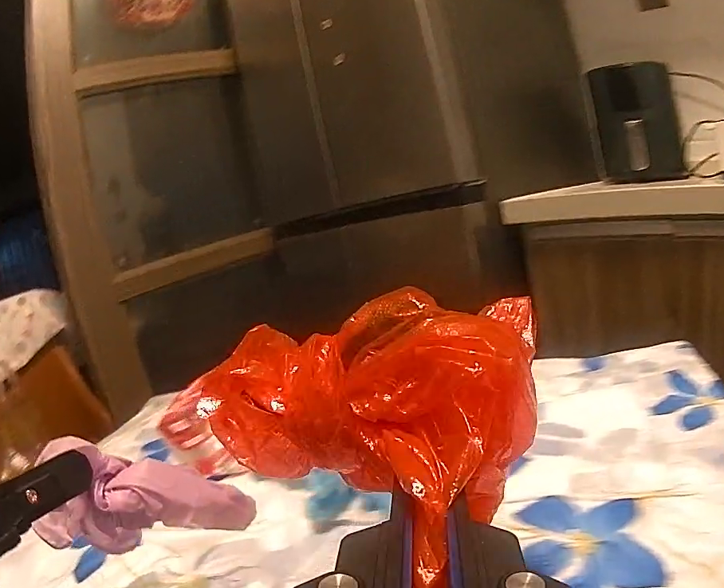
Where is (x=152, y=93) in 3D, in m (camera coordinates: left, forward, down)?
(0.626, 1.286, -0.608)

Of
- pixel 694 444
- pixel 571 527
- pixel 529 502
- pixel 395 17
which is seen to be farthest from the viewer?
pixel 395 17

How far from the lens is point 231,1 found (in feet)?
4.259

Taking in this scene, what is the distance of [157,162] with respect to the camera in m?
1.314

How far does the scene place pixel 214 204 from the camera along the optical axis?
4.710 ft

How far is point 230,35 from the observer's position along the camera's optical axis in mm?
1351

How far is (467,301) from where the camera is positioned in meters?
0.978

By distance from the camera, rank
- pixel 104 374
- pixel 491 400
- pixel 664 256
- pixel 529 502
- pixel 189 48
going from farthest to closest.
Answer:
1. pixel 189 48
2. pixel 104 374
3. pixel 664 256
4. pixel 529 502
5. pixel 491 400

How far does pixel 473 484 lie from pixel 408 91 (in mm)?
934

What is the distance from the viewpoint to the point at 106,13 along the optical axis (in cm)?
114.9

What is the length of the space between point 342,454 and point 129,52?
4.943 ft

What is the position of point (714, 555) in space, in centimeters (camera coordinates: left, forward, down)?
(-18.8, 18.6, 13.5)

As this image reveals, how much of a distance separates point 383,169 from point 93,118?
842 mm

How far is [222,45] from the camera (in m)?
1.422

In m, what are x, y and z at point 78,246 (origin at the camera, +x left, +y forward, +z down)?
(0.739, 1.132, -0.149)

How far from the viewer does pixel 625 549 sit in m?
0.213

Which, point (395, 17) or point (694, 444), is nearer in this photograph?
point (694, 444)

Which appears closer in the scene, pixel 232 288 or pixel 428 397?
pixel 428 397

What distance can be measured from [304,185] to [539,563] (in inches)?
45.33

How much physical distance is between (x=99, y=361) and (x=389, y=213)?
0.826 metres

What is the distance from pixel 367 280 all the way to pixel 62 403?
0.921 metres

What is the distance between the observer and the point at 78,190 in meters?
1.127

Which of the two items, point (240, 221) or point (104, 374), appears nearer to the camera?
point (104, 374)
